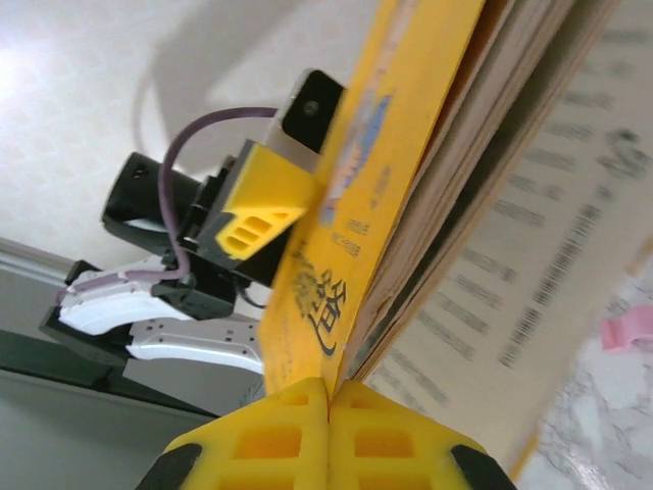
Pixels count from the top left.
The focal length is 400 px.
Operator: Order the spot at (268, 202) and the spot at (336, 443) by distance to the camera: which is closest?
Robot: spot at (336, 443)
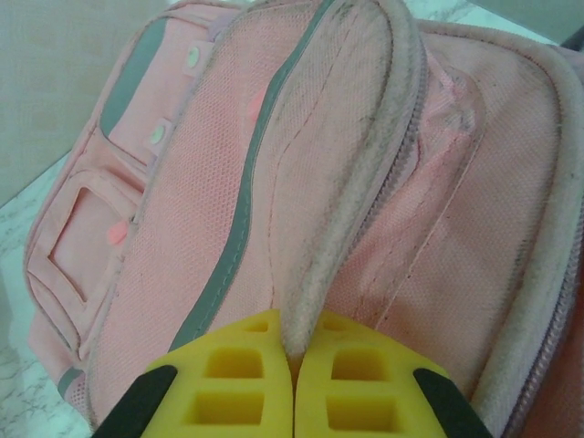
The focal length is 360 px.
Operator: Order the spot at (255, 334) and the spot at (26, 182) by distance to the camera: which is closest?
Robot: spot at (255, 334)
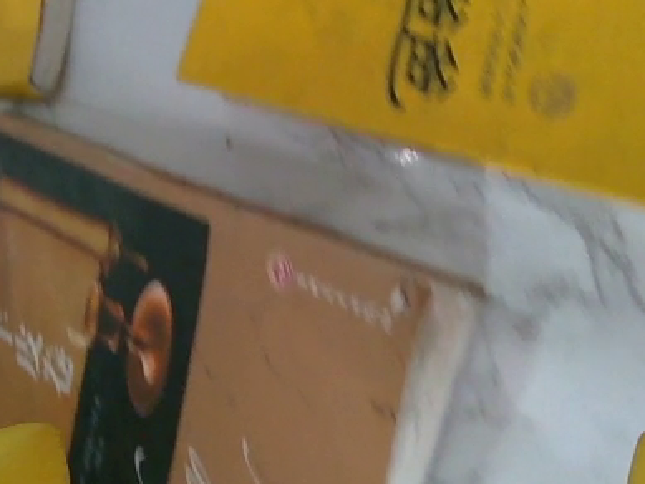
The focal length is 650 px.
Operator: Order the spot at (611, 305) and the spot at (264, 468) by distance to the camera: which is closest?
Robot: spot at (611, 305)
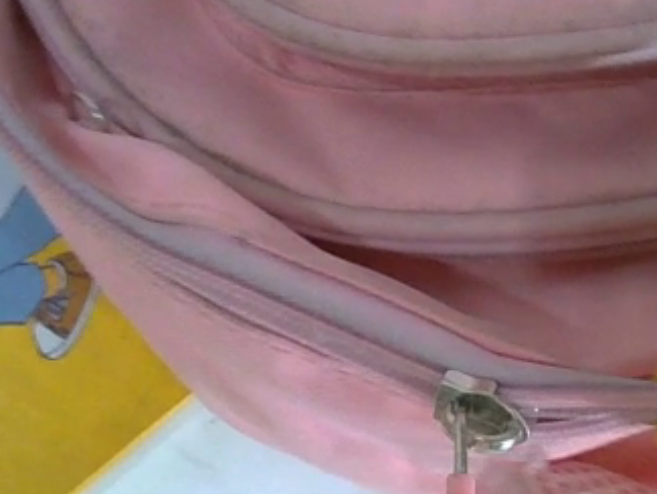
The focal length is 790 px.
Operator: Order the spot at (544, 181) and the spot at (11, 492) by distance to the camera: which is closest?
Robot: spot at (544, 181)
